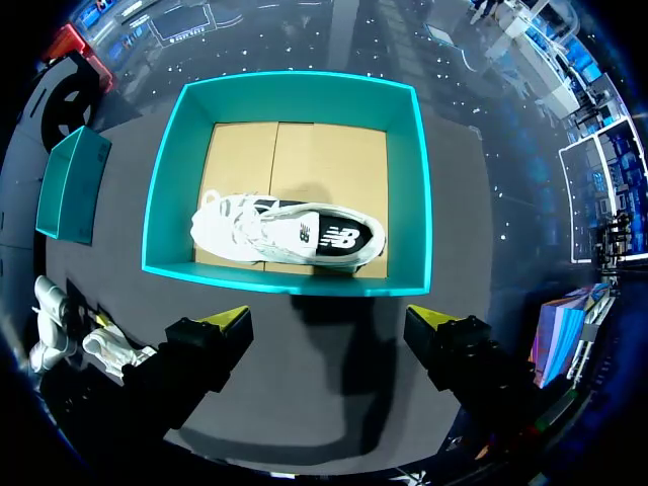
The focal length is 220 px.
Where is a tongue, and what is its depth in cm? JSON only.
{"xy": [294, 233], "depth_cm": 26.2}
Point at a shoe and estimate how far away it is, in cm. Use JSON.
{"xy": [246, 228], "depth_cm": 27.2}
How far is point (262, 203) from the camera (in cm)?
28.8
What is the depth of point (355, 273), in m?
0.360
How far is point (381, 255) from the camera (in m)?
0.364
